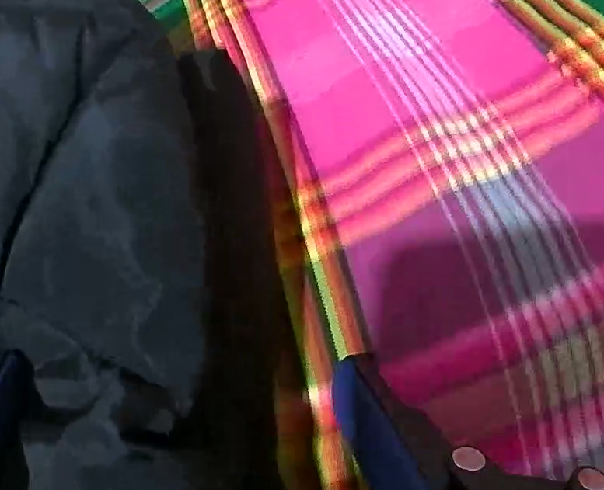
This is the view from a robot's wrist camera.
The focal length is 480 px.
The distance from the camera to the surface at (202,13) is 21.5cm.
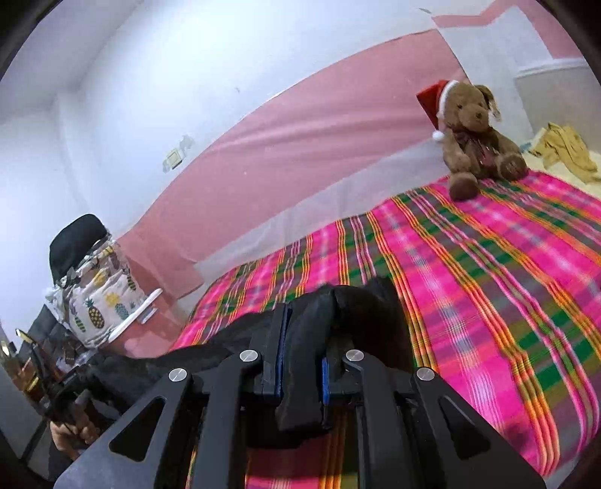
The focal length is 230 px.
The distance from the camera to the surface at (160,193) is 110.4cm.
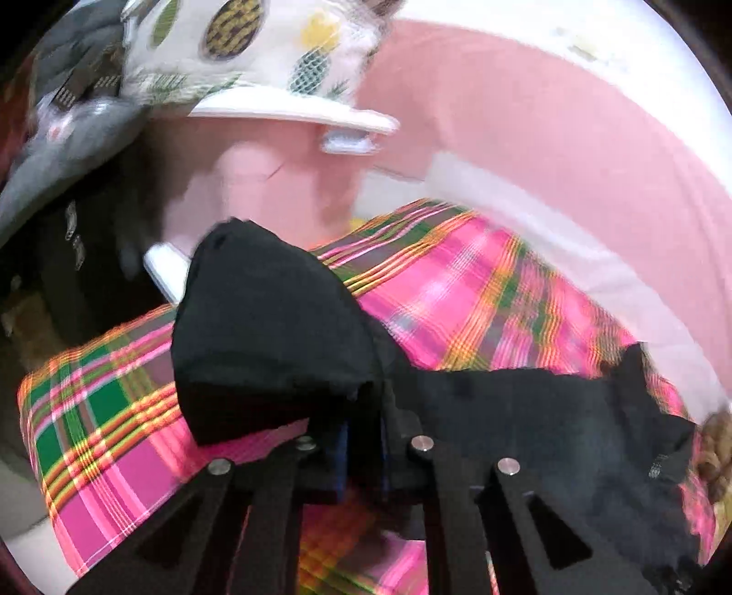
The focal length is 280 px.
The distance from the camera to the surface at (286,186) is 36.5cm.
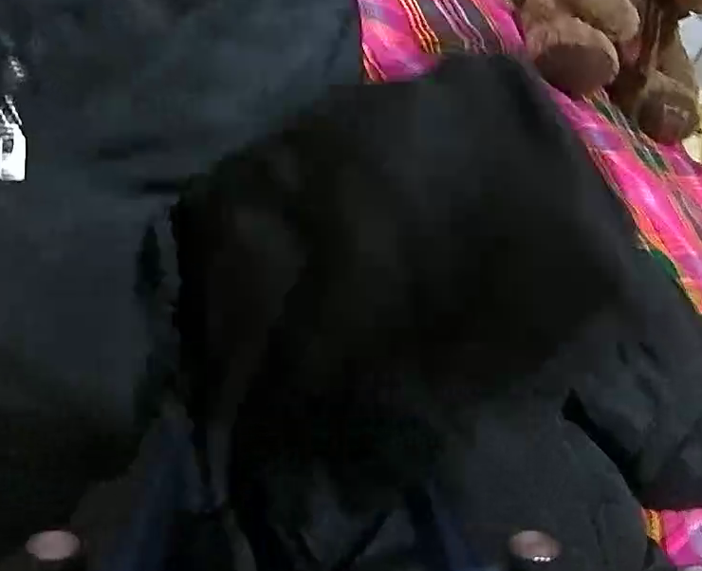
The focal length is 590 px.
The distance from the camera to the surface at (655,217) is 53.5cm.
